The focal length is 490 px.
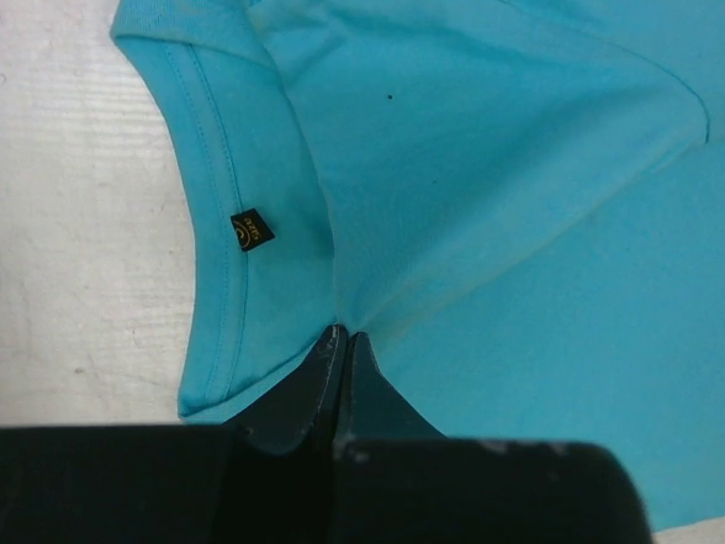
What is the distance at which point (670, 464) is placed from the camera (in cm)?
29.4

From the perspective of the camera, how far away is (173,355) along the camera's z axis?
224 millimetres

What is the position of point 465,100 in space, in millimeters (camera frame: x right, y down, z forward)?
(44, -72, 207)

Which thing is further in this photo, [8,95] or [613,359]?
[613,359]

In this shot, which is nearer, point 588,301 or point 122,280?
point 122,280

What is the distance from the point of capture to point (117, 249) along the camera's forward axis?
0.207m

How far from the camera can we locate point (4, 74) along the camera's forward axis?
0.182 metres

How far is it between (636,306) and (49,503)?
0.279 meters

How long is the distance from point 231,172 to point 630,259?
19.9 cm

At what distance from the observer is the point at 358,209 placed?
0.695 feet

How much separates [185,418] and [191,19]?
174mm

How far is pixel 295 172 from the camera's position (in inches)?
8.20

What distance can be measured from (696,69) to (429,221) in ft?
0.434

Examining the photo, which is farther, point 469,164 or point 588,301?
point 588,301

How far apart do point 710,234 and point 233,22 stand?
250 millimetres

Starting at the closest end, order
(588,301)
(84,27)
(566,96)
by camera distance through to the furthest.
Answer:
(84,27) → (566,96) → (588,301)

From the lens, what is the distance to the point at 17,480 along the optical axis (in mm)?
31

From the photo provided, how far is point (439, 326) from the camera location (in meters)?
0.239

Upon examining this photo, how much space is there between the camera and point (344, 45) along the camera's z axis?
193mm

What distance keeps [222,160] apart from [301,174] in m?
0.033

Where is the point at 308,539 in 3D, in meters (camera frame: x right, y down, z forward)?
(-0.007, 0.036, 0.064)

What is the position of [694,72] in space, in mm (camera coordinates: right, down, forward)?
(144, -86, 210)

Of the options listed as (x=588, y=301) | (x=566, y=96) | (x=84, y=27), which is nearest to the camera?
(x=84, y=27)
